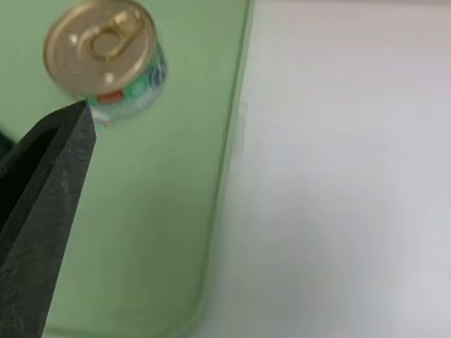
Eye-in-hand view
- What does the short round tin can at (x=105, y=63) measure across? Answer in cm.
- 7.1 cm
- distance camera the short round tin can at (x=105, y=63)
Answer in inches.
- 13.7 in
